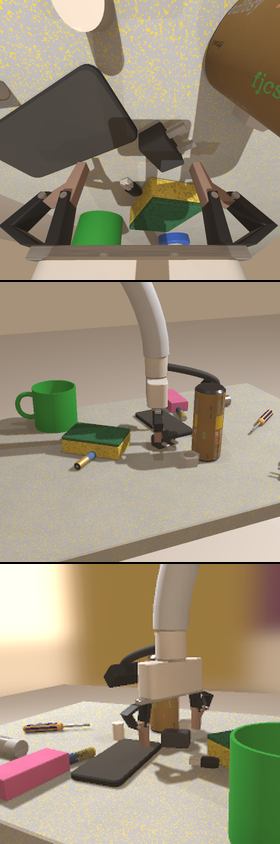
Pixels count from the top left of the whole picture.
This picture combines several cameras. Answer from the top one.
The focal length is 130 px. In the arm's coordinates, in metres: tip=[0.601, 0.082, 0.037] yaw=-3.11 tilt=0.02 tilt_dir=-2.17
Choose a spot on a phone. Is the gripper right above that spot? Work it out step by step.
Phone: at (65, 124)
Where the gripper would land: (139, 149)
Offset right in the image ≈ -0.059 m
Offset up in the image ≈ 0.038 m
Image right, in the arm's axes = (cos(yaw), sin(yaw)) = (cos(-3.11), sin(-3.11)) = (-1.000, -0.032)
Image up, in the arm's axes = (-sin(yaw), cos(yaw)) = (0.032, -1.000)
Move = offset right · image right + offset up · image up = -0.059 · (-1.000, -0.032) + 0.038 · (0.032, -1.000) = (0.060, -0.036) m
Target = tip + move = (0.601, 0.082) + (0.060, -0.036) = (0.661, 0.046) m
Distance to move = √(0.060² + (-0.036)²) = 0.070 m
Lined up (within 0.02 m)? 0.070 ≥ 0.02, so no
